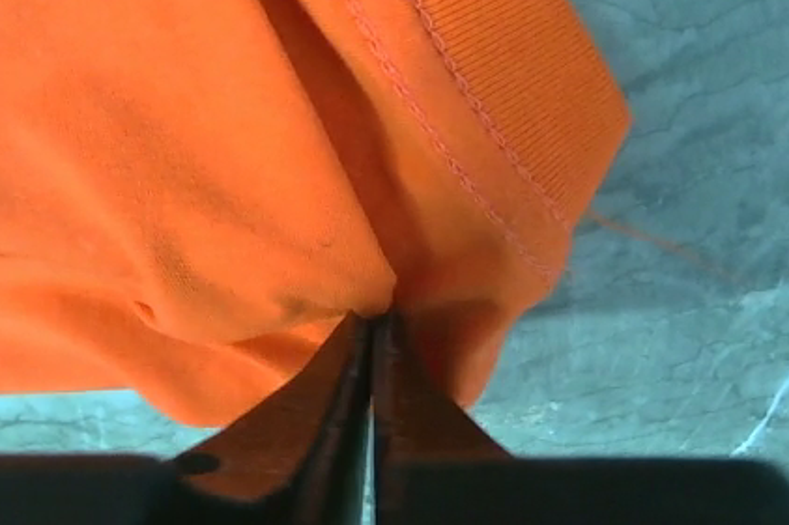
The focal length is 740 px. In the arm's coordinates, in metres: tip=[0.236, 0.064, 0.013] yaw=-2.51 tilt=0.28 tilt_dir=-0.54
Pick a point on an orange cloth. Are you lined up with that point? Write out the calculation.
Orange cloth: at (171, 81)
Where the gripper would land: (374, 327)
Error right in the image ≈ -0.031 m
Error up in the image ≈ 0.054 m
Image right, in the arm's axes = (cos(yaw), sin(yaw)) = (cos(-2.51), sin(-2.51)) = (-0.807, -0.590)
Image up, in the arm's axes = (-sin(yaw), cos(yaw)) = (0.590, -0.807)
Move = error right × image right + error up × image up = -0.031 × (-0.807, -0.590) + 0.054 × (0.590, -0.807) = (0.057, -0.025) m
Target = tip + move = (0.236, 0.064) + (0.057, -0.025) = (0.293, 0.039) m
Length of the move = √(0.057² + (-0.025)²) = 0.062 m
Lined up (within 0.02 m)? 0.062 ≥ 0.02, so no
